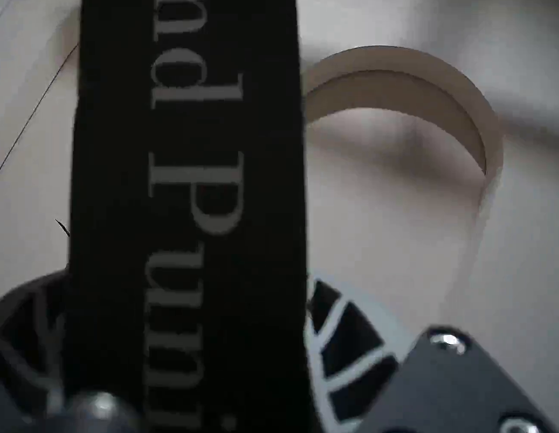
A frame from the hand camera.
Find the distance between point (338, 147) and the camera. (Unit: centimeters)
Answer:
approx. 171.7 cm
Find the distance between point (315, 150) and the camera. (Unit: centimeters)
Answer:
approx. 172.7 cm
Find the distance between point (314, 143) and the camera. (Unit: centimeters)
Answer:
approx. 173.3 cm
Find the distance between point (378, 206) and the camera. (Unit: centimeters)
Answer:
approx. 164.2 cm
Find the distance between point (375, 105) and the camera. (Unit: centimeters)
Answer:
approx. 173.4 cm
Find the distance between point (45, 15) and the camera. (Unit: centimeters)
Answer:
approx. 185.9 cm
